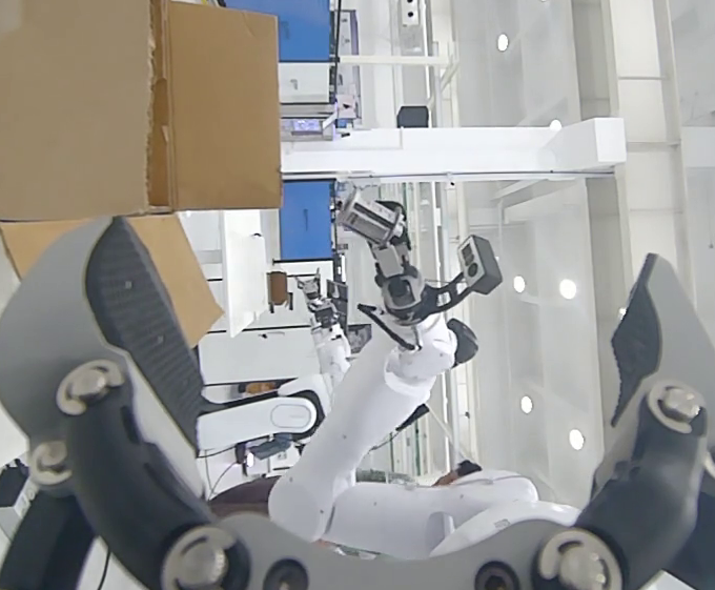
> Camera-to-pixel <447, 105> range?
~6.41 m.
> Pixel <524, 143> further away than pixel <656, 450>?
Yes.
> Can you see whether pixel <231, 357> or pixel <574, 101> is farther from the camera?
Pixel <574, 101>.
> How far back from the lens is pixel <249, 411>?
~2.25 m.
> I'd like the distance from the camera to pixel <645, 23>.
~4.61 m.
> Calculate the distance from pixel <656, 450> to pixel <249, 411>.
~2.28 m.
